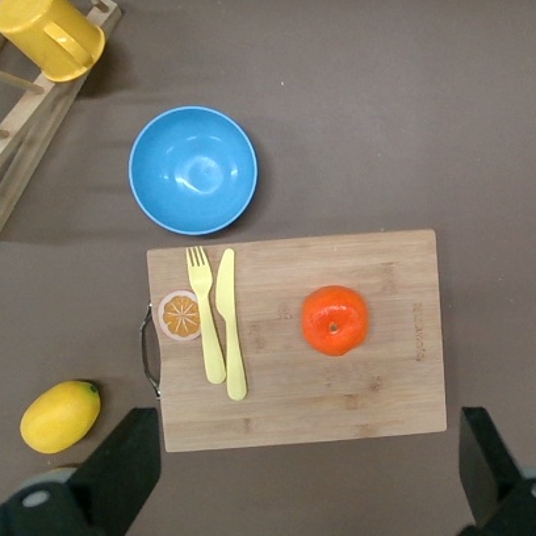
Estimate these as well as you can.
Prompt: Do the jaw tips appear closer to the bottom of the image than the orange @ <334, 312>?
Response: Yes.

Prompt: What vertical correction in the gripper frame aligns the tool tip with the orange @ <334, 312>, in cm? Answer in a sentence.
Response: For the arm to point straight at the orange @ <334, 312>, its up/down shift in the gripper's own frame is 6 centimetres down.

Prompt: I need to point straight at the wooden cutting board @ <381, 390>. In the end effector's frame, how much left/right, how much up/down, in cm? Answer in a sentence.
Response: The alignment correction needed for the wooden cutting board @ <381, 390> in the end effector's frame is 5 centimetres to the right and 16 centimetres down.

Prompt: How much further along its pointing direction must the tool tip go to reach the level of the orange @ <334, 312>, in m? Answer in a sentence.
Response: Only counting the approach direction, the orange @ <334, 312> is forward of the fingertip plane by 0.36 metres.

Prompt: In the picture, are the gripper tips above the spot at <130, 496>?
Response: Yes.

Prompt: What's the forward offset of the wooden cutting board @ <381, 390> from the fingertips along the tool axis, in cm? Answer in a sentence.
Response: The approach-axis offset between the TCP and the wooden cutting board @ <381, 390> is 41 centimetres.

